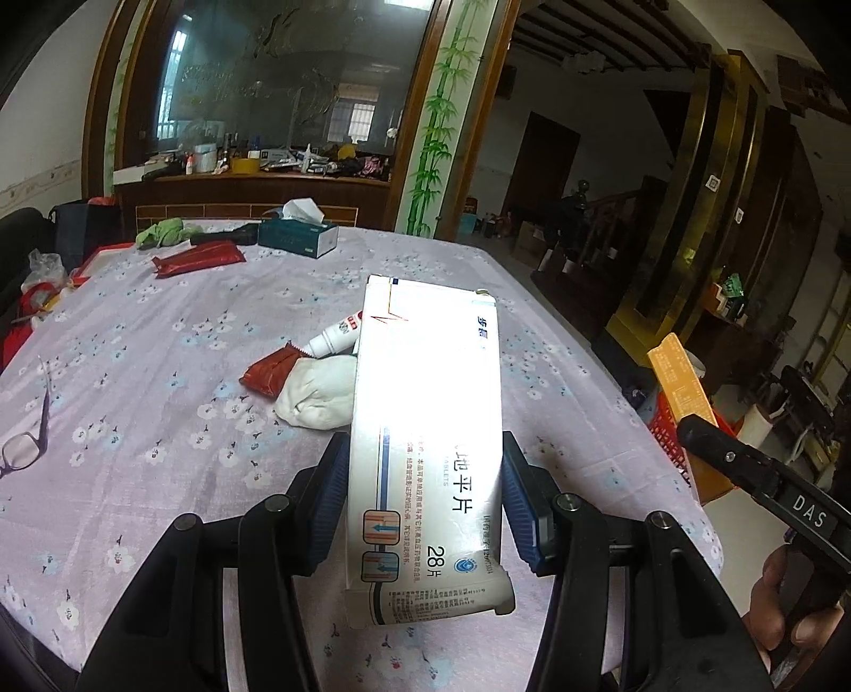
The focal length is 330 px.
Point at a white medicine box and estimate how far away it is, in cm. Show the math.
Location: (428, 426)
Edges: (349, 453), (502, 443)
Apparent span = sqrt((502 - 349)**2 + (453 - 443)**2) = 153 px
Actual span ~ 5.1 cm
Depth = focal length * actual span / apparent span = 330 * 5.1 / 153 = 11.0 cm
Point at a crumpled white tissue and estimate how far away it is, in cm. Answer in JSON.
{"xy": [319, 397], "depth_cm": 25.2}
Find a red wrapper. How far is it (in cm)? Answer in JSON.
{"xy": [269, 373], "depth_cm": 27.1}
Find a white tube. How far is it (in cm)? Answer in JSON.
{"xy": [338, 338], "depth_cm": 32.8}
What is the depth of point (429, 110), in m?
1.042
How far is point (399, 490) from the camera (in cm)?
9.7
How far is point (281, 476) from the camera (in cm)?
22.0
